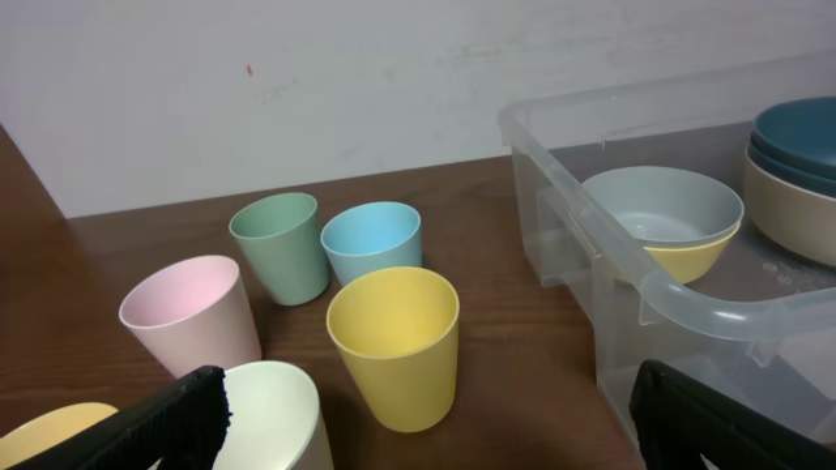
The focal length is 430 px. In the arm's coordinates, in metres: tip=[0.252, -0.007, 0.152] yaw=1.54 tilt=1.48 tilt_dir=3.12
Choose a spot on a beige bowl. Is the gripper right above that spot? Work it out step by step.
Beige bowl: pixel (784, 196)
Where the gripper would land: below the picture
Offset right in the picture ≈ 0.257 m
Offset up in the picture ≈ 0.214 m
Picture right, in the arm's axes = (cos(yaw), sin(yaw)) = (cos(1.54), sin(1.54)) = (0.031, 1.000)
Picture up, in the arm's axes = (-sin(yaw), cos(yaw)) = (-1.000, 0.031)
Move = offset right × picture right + offset up × picture up = 0.257 × (0.031, 1.000) + 0.214 × (-1.000, 0.031) = (-0.206, 0.264) m
Target = tip + move = (0.252, -0.007) + (-0.206, 0.264) = (0.046, 0.257) m
Distance to move = √((-0.206)² + 0.264²) = 0.335 m
Lined up (within 0.02 m)? 0.335 ≥ 0.02, so no
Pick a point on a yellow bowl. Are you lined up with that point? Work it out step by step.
Yellow bowl: pixel (686, 259)
Where the gripper would land: below the picture
Offset right in the picture ≈ 0.174 m
Offset up in the picture ≈ 0.180 m
Picture right, in the arm's axes = (cos(yaw), sin(yaw)) = (cos(1.54), sin(1.54)) = (0.031, 1.000)
Picture up, in the arm's axes = (-sin(yaw), cos(yaw)) = (-1.000, 0.031)
Move = offset right × picture right + offset up × picture up = 0.174 × (0.031, 1.000) + 0.180 × (-1.000, 0.031) = (-0.175, 0.180) m
Target = tip + move = (0.252, -0.007) + (-0.175, 0.180) = (0.077, 0.173) m
Distance to move = √((-0.175)² + 0.180²) = 0.251 m
Lined up (within 0.02 m)? 0.251 ≥ 0.02, so no
